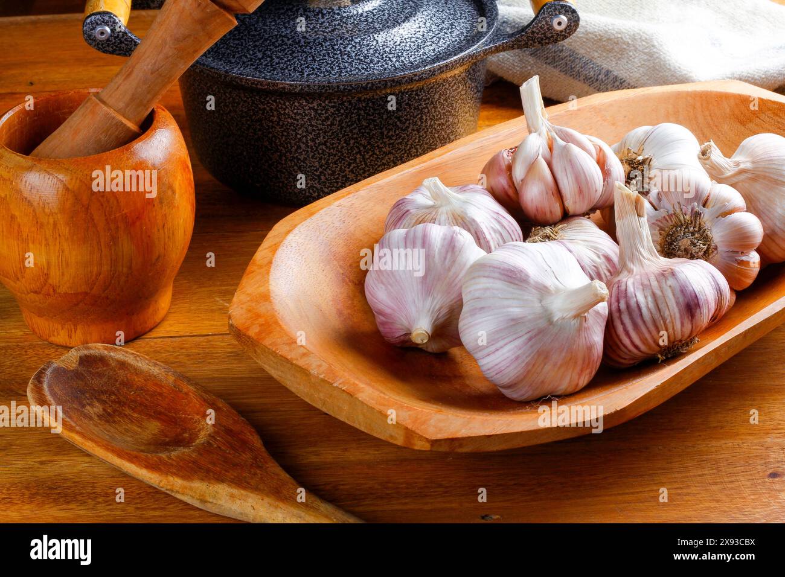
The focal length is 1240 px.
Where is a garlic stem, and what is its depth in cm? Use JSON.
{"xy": [633, 232], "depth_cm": 51.3}
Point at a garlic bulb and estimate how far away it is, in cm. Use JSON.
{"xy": [656, 294], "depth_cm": 50.4}
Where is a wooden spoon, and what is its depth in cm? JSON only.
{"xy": [173, 434], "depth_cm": 51.7}
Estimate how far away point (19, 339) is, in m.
0.586
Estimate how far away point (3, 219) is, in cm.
53.0
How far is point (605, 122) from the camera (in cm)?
63.1
